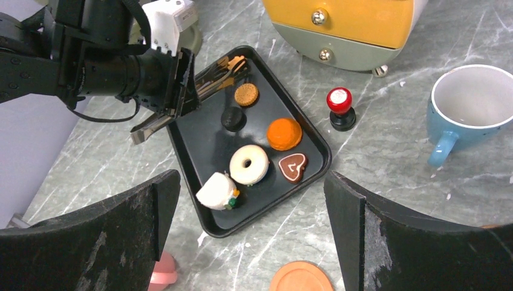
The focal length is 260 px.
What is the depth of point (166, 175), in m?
0.132
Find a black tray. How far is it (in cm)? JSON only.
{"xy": [205, 145], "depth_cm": 51.8}
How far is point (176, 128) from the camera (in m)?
0.560
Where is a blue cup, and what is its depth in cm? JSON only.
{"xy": [469, 114], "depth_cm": 34.2}
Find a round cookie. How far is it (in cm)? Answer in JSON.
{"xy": [250, 160], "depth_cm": 44.5}
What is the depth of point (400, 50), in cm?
35.4
